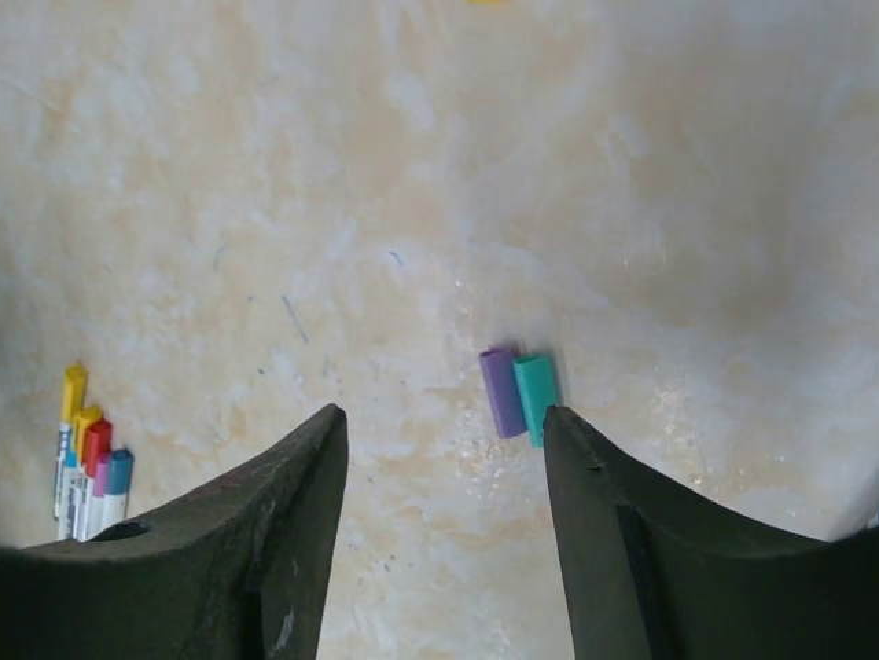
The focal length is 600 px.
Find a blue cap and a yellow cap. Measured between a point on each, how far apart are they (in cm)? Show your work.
Blue cap: at (120, 459), depth ≈ 36.5 cm
Yellow cap: at (74, 371), depth ≈ 37.6 cm
Difference across the image ≈ 6.5 cm
Depth difference = 37.6 - 36.5 = 1.1 cm
Straight-line distance = √(difference across the image² + depth difference²) = √(6.5² + 1.1²) = 6.6 cm
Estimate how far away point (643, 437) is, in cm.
19.2
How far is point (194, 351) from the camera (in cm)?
31.1
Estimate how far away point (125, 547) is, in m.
0.062
